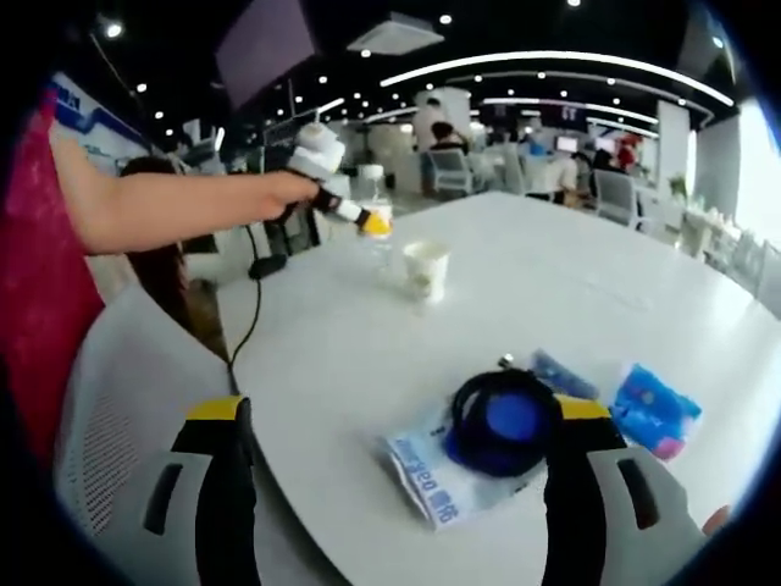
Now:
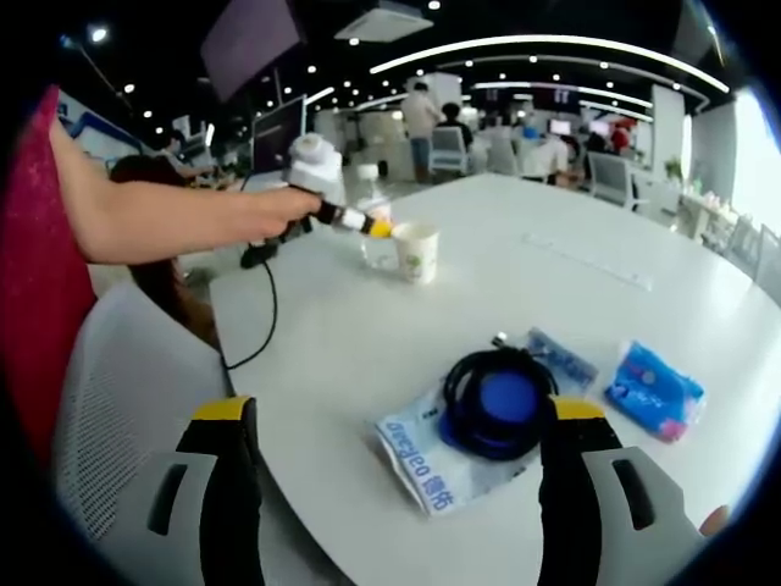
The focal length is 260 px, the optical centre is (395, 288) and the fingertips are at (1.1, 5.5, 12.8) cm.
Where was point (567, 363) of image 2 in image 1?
[570, 385]
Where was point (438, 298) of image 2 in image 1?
[446, 318]
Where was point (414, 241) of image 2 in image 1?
[424, 260]
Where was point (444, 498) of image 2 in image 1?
[449, 512]
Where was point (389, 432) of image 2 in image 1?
[398, 449]
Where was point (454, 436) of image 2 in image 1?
[460, 453]
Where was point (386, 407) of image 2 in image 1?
[395, 423]
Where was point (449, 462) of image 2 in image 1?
[455, 477]
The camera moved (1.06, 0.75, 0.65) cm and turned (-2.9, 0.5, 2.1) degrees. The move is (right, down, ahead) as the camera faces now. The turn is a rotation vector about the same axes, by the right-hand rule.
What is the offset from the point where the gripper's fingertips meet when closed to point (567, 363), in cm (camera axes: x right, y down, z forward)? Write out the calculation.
Match in image 1: (570, 385)
Lens distortion: too large to triangulate
Estimated depth ≈ 21.9 cm
Right of the camera ≈ 18.0 cm
Down from the camera ≈ 7.9 cm
From the fingertips = (right, down, depth) - fingertips = (18.0, 7.9, 21.9) - (1.1, 5.5, 12.8) = (16.9, 2.4, 9.1) cm
If I closed now, would that point be between the fingertips? no
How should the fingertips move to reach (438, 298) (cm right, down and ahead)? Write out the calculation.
Match in image 1: (446, 318)
Lens distortion: small
Corrected for the turn = (446, 318) rotated by (2.9, -0.5, -2.1) degrees = (444, 303)
Parallax in x = 444 - 438 = 6 px, too small to triangulate
Estimated depth ≈ 37.0 cm
Right of the camera = (x - centre x) * depth / focal length = (438 - 395) * 37.0 / 260 = 6.1 cm
Down from the camera = (y - centre y) * depth / focal length = (298 - 288) * 37.0 / 260 = 1.4 cm
From the fingertips = (right, down, depth) - fingertips = (6.1, 1.4, 37.0) - (1.1, 5.5, 12.8) = (5.0, -4.1, 24.2) cm
If I closed now, would that point be between the fingertips? no
